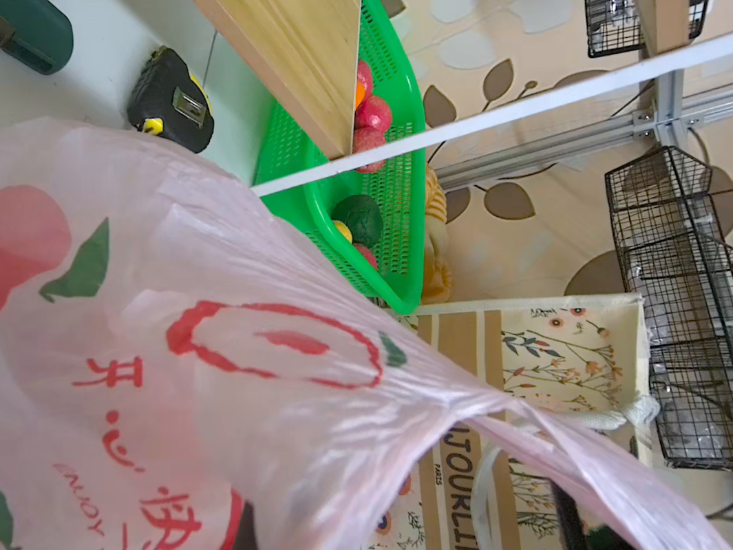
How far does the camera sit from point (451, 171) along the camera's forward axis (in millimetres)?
985

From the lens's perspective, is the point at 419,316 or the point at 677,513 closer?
the point at 677,513

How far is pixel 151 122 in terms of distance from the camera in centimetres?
32.3

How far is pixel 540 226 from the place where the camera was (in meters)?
0.907

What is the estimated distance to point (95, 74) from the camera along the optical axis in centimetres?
30.8

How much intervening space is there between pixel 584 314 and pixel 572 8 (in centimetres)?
40.6

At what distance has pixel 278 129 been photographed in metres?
0.468

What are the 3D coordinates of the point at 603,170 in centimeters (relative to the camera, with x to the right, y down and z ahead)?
(40.0, -17.3, 89.2)

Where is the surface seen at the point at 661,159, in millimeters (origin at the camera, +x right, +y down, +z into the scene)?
(455, -174, 830)

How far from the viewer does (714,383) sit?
699 mm

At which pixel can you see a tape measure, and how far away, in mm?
(174, 99), 337 mm

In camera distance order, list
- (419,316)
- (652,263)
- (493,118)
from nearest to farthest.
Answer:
1. (493,118)
2. (419,316)
3. (652,263)

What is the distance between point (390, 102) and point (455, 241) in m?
0.334

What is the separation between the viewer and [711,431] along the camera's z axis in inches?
23.12

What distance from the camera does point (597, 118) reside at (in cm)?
87.5

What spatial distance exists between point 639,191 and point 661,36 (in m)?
0.666

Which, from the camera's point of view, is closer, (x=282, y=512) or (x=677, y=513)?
(x=282, y=512)

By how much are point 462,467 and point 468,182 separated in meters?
0.596
